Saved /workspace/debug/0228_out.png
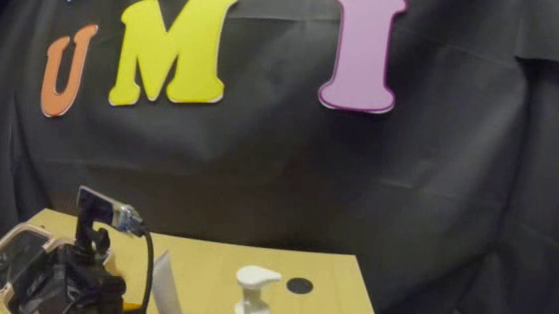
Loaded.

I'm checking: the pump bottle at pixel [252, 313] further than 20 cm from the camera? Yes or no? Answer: Yes
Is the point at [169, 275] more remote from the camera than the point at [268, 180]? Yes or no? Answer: No
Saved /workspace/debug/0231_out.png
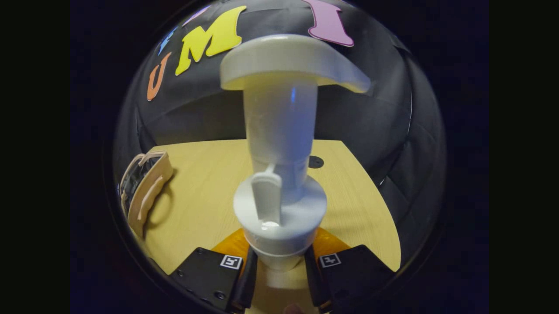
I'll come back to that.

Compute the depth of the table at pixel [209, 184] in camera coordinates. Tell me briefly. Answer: Close to 31.1 cm.
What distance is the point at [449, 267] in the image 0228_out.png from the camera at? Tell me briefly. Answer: Roughly 76.9 cm from the viewpoint.
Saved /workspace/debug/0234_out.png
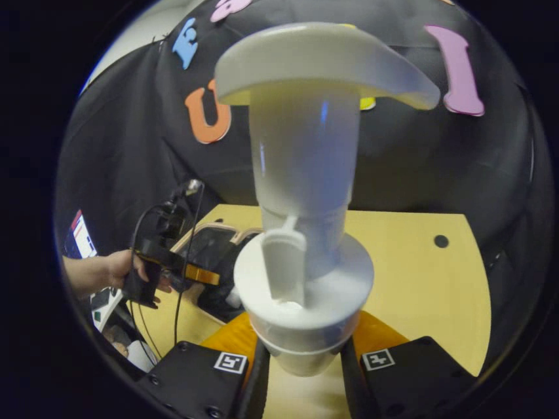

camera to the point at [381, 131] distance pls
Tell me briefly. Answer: It's roughly 57.0 cm from the lens.
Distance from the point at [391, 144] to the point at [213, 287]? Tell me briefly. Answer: Best guess: 70.6 cm.
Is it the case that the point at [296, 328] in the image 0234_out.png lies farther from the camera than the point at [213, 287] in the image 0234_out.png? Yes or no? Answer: No
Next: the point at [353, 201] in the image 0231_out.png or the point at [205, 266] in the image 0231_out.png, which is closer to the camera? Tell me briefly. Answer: The closer one is the point at [205, 266] in the image 0231_out.png.
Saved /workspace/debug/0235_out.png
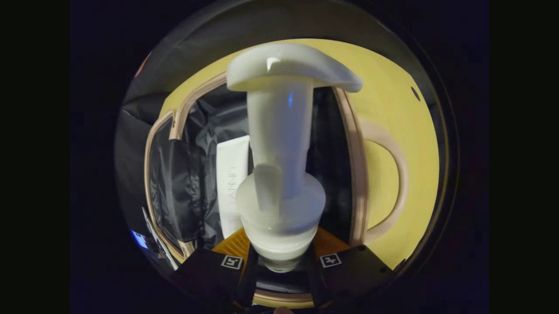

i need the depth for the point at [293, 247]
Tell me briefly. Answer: Its depth is about 7.0 cm.
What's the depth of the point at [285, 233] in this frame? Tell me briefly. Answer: 6.2 cm, roughly.
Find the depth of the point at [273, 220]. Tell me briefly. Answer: It's 6.2 cm away.
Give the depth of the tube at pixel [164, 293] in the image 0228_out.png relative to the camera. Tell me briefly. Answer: I'd estimate 40.0 cm.
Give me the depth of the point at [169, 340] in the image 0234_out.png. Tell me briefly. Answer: Its depth is about 41.7 cm.
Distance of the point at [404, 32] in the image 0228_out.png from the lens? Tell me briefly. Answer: Its depth is about 67.4 cm.
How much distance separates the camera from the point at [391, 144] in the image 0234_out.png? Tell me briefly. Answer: That's 58.1 cm.
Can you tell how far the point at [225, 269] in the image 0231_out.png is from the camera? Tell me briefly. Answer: Roughly 6.1 cm from the viewpoint.
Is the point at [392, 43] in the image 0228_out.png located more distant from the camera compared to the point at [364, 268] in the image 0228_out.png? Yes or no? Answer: No
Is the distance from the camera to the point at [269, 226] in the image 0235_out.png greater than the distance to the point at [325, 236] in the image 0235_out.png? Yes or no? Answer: No
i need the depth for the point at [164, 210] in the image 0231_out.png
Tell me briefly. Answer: The depth is 23.0 cm.
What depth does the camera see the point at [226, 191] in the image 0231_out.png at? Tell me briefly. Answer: Approximately 29.0 cm.
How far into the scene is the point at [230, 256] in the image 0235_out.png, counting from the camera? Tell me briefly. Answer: Its depth is about 7.0 cm.
